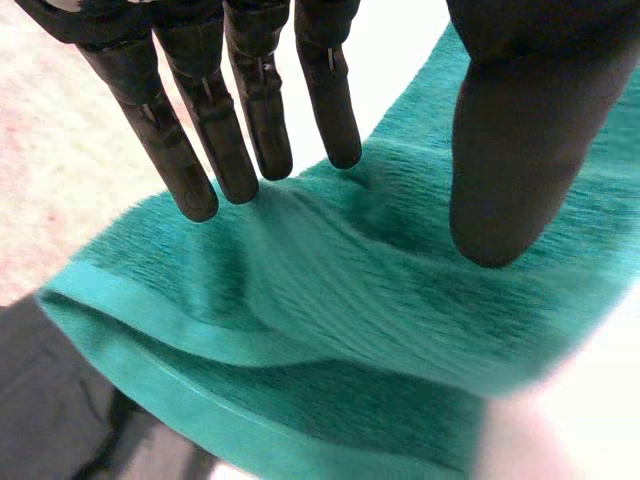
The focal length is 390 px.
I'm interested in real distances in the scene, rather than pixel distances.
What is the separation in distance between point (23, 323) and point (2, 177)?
1.123ft

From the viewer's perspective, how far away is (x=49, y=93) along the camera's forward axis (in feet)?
1.713

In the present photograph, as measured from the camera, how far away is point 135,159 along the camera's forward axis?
0.591 metres

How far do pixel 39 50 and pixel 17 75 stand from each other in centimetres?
4.3

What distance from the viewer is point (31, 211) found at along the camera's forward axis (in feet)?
1.742

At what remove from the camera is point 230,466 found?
0.544 feet

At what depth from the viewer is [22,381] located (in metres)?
0.241

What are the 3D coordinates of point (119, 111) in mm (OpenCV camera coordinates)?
(-295, -193, 571)

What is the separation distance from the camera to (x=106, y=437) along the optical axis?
19.7 centimetres

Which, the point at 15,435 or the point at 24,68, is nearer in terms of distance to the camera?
the point at 15,435

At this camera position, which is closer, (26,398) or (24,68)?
(26,398)

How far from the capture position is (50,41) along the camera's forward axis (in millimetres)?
515

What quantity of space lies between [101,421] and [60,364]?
0.214 feet

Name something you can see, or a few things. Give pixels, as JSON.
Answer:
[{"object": "flat woven hem", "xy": [200, 340]}]

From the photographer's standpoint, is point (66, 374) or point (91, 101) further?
point (91, 101)

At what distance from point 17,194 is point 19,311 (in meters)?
0.319

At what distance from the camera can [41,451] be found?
20.1 centimetres

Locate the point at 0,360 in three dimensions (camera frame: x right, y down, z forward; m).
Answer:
(-0.211, 0.077, 0.256)
